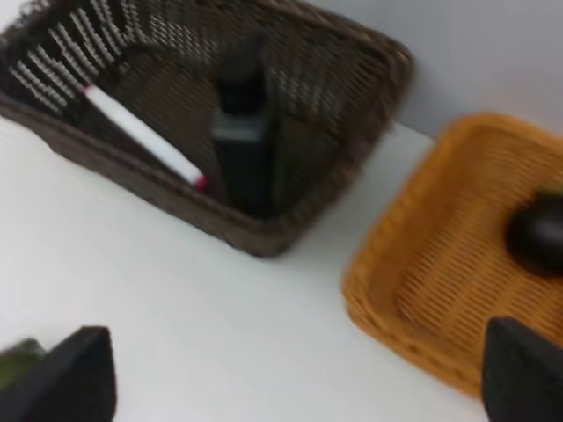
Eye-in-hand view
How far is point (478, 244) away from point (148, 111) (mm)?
303 millimeters
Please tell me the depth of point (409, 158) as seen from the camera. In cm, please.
46.6 centimeters
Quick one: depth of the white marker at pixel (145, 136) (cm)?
45.9 centimeters
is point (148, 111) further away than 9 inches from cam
yes
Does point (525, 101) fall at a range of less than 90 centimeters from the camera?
yes
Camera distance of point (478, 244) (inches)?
16.5 inches
